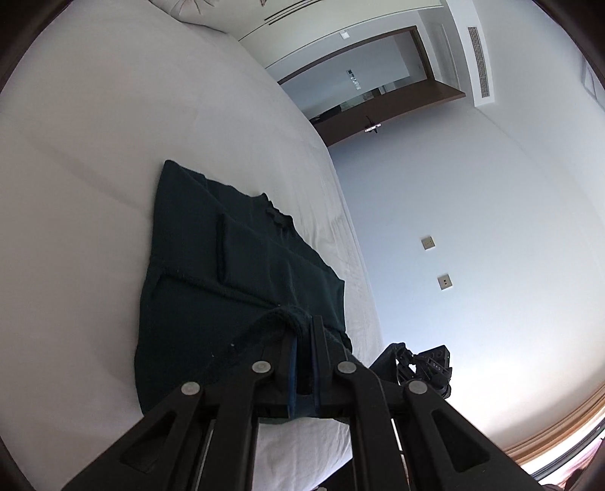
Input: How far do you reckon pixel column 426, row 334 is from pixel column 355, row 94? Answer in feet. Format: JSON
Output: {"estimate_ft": 12.9}
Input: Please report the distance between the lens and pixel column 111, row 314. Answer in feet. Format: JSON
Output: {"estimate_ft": 0.5}
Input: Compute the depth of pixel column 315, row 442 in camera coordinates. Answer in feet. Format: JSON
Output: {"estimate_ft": 1.0}
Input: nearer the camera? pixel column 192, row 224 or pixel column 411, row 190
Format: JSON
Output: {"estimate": "pixel column 192, row 224"}
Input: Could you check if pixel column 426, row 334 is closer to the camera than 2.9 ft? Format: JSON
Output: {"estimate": false}
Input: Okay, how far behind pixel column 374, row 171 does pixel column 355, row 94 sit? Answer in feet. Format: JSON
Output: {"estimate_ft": 4.2}
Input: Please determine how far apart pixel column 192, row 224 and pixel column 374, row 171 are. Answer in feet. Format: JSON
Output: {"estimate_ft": 6.9}
